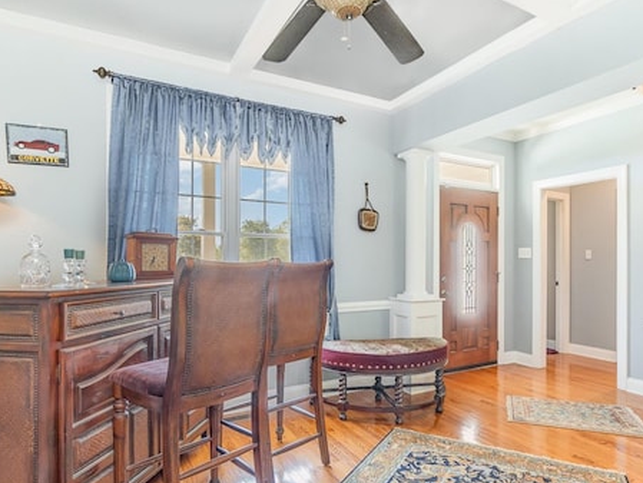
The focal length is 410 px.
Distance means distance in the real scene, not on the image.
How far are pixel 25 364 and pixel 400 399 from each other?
92.5 inches

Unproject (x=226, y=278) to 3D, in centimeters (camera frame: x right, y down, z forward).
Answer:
(-35, 14, 157)

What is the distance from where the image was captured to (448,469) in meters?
2.21

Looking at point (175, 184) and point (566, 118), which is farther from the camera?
point (566, 118)

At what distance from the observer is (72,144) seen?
2.88 metres

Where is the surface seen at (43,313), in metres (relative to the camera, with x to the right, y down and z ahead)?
(-0.99, 0.26, 1.56)

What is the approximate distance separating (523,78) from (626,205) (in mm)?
1964

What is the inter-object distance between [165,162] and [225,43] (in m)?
0.94

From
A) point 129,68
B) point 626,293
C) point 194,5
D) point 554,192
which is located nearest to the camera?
point 194,5

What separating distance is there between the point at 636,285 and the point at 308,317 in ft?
10.6

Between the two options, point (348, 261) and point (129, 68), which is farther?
point (348, 261)

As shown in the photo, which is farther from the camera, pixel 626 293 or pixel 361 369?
pixel 626 293

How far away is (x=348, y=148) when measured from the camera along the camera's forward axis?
3851 mm

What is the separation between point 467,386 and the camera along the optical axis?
3.82 m

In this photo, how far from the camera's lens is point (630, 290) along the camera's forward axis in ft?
11.7

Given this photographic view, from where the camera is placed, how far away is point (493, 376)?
414cm

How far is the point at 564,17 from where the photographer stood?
2315 millimetres

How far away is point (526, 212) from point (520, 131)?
3.09 ft

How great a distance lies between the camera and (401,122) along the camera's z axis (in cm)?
396

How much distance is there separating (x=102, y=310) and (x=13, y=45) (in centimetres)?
205

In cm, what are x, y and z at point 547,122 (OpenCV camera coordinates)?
(242, -126, 423)

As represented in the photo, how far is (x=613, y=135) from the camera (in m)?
3.77

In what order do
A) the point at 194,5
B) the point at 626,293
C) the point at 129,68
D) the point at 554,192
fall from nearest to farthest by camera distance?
1. the point at 194,5
2. the point at 129,68
3. the point at 626,293
4. the point at 554,192
